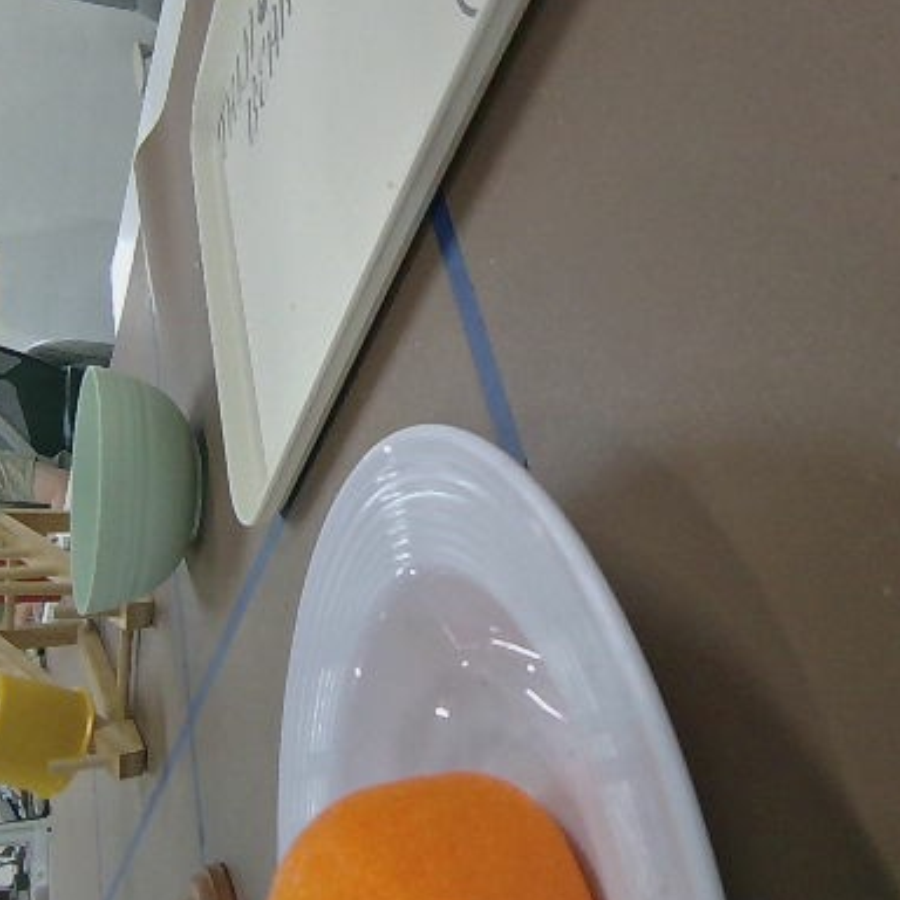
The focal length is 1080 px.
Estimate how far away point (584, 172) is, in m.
0.241
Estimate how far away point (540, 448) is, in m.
0.254
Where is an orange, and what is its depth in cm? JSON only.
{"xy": [411, 849], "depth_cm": 18.1}
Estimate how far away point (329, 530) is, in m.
0.267
